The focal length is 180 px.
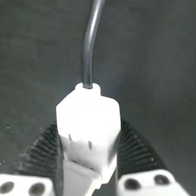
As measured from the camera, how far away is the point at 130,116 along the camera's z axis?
0.155 m

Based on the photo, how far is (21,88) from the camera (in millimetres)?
144

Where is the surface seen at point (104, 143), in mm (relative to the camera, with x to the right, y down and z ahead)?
(4, 25, 103)

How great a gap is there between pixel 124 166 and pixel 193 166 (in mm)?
129

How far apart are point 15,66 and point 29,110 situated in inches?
1.43

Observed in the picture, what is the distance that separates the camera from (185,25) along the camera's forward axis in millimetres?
126

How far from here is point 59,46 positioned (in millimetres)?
130

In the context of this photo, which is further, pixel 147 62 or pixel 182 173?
pixel 182 173

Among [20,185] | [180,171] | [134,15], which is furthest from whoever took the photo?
[180,171]

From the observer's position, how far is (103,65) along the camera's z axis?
0.137 meters

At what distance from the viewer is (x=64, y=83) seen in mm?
142

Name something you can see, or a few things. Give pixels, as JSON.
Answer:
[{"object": "corded socket", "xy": [88, 114]}]

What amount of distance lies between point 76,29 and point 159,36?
0.057 meters

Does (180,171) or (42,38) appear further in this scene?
(180,171)

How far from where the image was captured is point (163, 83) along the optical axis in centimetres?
14.3

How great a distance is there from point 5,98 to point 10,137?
1.44 inches

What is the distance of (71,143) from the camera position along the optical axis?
0.357 ft

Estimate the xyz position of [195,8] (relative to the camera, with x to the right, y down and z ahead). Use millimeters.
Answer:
(65, -59, 121)
